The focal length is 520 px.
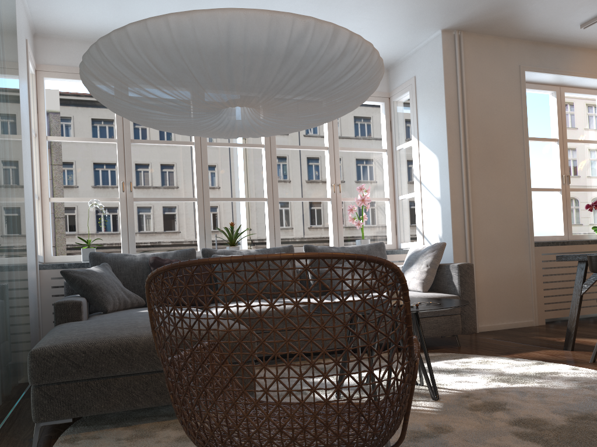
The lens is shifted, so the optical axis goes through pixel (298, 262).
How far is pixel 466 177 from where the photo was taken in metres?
4.77

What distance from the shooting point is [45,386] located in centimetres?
213

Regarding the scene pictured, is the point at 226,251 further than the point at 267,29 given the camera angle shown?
Yes

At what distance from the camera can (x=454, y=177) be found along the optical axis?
4.72 metres

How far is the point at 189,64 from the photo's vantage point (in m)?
2.03

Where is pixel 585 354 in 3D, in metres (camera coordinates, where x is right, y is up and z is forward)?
(1.93, -0.62, 3.46)

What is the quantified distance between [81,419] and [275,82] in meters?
1.80

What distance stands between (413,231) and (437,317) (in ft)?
155

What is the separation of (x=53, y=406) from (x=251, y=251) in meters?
2.49

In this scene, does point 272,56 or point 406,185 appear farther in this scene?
point 406,185

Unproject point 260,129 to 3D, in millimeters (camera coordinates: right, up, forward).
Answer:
(-209, 728, 2822)

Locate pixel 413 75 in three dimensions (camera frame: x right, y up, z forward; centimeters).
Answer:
(115, 188, 517)

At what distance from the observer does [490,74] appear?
4897 mm

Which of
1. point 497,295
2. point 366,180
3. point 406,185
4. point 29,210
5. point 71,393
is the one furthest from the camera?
point 366,180

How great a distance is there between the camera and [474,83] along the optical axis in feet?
15.8

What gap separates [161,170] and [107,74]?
58522 mm

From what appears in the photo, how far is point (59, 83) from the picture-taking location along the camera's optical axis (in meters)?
28.7

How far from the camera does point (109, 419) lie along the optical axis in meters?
2.44

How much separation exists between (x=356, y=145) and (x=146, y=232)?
82.5 ft

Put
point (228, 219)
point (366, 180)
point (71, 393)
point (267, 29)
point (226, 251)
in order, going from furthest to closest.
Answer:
1. point (228, 219)
2. point (366, 180)
3. point (226, 251)
4. point (71, 393)
5. point (267, 29)

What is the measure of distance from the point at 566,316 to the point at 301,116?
162 inches

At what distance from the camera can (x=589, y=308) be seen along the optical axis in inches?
207
